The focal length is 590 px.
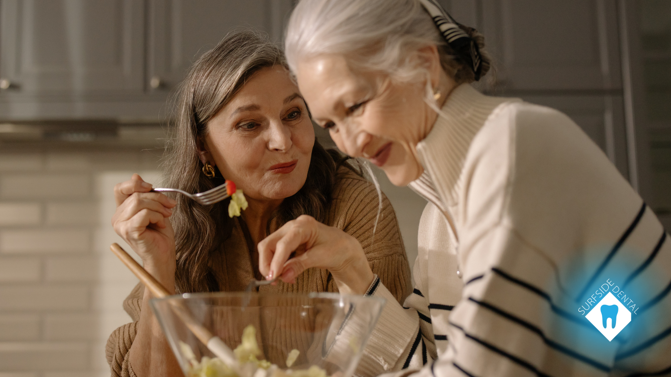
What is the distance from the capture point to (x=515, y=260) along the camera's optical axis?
63cm

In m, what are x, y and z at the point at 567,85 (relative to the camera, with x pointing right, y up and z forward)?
(0.86, 0.38, 2.21)

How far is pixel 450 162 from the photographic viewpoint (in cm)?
76

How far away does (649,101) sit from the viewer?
2244 mm

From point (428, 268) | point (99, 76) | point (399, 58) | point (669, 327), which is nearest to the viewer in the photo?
point (669, 327)

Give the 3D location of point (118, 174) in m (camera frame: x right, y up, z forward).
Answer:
(-0.90, 0.06, 2.44)

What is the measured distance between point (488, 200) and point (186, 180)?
1.05 metres

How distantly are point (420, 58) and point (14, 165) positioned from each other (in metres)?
2.14

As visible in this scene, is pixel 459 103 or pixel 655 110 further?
pixel 655 110

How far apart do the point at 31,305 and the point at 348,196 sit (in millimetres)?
1565

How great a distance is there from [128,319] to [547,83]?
186 centimetres

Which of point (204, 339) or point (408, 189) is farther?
point (408, 189)

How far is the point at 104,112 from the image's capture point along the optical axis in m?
2.13

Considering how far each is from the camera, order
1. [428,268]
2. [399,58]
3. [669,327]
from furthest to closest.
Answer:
[428,268], [399,58], [669,327]

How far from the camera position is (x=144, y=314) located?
4.27ft

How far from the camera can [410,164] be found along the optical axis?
2.96ft

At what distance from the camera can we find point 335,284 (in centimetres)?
134

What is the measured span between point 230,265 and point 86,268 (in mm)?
1140

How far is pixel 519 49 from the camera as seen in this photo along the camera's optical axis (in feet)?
7.27

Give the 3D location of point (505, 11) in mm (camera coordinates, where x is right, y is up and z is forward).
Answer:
(637, 662, 2232)

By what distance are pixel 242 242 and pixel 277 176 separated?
0.76 ft

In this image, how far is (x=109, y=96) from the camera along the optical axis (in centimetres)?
214

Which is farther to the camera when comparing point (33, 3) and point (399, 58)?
point (33, 3)
